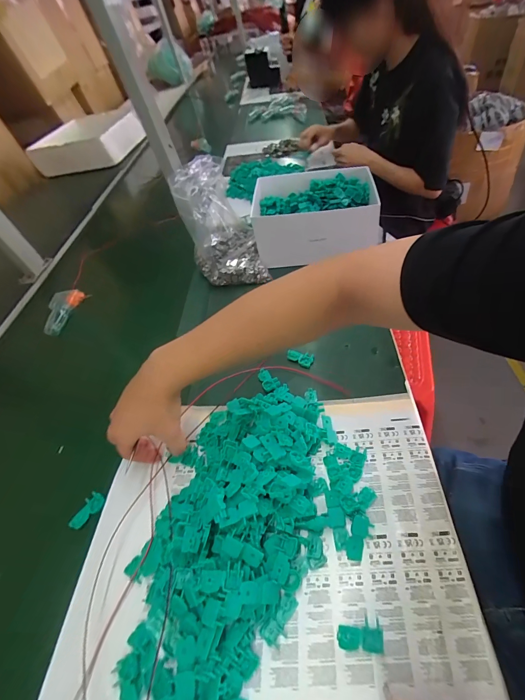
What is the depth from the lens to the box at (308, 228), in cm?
70.5
